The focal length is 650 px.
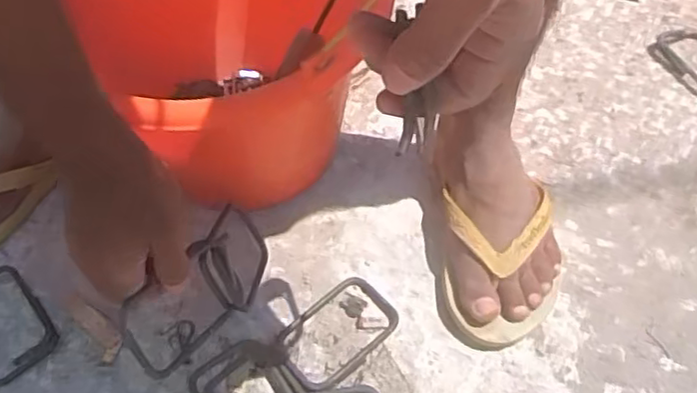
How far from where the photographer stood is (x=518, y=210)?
561 millimetres

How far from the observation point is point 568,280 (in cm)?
57.4

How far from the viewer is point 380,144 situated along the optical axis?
0.669 meters

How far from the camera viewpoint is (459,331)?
54.3 centimetres

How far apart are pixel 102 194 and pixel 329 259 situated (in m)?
0.231

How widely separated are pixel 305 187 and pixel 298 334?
0.495 feet

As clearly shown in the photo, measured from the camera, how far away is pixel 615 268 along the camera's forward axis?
0.575 metres

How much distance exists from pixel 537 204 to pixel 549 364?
0.450ft

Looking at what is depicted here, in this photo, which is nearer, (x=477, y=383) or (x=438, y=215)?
(x=477, y=383)

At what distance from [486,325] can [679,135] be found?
0.309m

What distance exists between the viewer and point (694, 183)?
62.7cm

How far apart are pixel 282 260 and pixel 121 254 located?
194 mm

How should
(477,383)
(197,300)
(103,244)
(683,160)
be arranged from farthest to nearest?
(683,160)
(197,300)
(477,383)
(103,244)

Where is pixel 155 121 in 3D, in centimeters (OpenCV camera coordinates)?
(-13.3, -5.1, 44.3)

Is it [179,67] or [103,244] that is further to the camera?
[179,67]

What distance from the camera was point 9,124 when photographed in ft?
2.017

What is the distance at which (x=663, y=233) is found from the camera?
0.591 m

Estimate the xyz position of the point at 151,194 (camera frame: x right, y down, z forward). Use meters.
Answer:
(-0.130, -0.001, 0.423)

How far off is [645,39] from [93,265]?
2.144 ft

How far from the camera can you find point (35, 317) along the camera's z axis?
0.564m

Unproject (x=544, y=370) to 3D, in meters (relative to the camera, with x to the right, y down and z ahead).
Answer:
(0.159, 0.141, 0.525)

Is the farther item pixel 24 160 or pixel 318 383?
pixel 24 160

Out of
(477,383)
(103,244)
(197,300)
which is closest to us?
(103,244)
